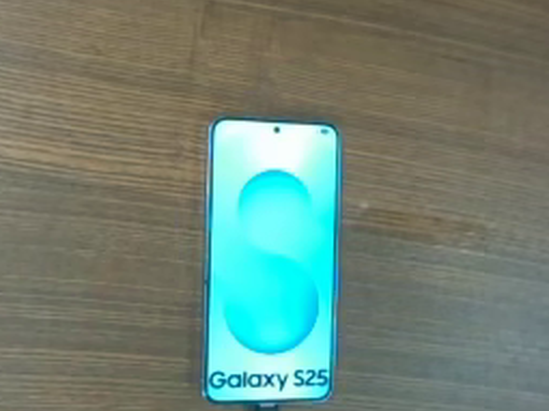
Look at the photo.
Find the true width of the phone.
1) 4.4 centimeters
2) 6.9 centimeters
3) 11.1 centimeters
2)

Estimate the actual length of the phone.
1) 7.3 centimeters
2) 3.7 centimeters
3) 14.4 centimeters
3)

